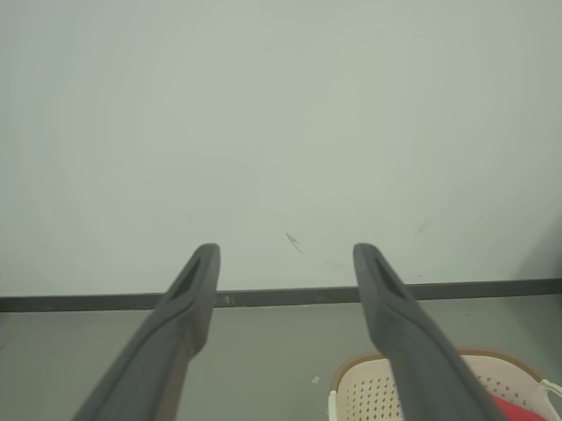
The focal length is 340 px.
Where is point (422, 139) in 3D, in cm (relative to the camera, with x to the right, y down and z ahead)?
(24.2, -12.2, 56.5)

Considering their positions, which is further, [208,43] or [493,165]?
[493,165]

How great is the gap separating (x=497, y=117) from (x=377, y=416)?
1.702ft

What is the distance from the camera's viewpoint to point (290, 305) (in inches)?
29.80

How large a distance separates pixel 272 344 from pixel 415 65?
21.98 inches

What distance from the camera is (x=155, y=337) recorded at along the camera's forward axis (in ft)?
0.232

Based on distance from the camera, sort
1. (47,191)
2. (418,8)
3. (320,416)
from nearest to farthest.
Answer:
(418,8)
(320,416)
(47,191)

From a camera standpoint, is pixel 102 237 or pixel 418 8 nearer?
pixel 418 8

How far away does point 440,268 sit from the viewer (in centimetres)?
71.6

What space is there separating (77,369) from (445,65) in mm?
826

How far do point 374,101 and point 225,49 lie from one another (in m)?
0.244

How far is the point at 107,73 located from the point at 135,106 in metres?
0.062

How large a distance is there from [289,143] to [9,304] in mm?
733

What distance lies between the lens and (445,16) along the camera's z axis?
46.7cm

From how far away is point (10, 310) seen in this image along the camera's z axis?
758 mm

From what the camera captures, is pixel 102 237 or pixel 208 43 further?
pixel 102 237

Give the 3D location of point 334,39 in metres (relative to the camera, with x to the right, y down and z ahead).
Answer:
(0.079, -0.253, 0.489)

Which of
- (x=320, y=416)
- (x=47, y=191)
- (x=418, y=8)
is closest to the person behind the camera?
(x=418, y=8)

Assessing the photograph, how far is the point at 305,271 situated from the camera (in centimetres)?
72.8

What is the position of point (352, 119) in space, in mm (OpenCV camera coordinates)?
(119, -150, 552)

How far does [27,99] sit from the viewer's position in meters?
0.544

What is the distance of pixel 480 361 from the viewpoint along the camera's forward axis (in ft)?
1.506

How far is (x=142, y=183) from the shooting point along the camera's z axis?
0.622 m
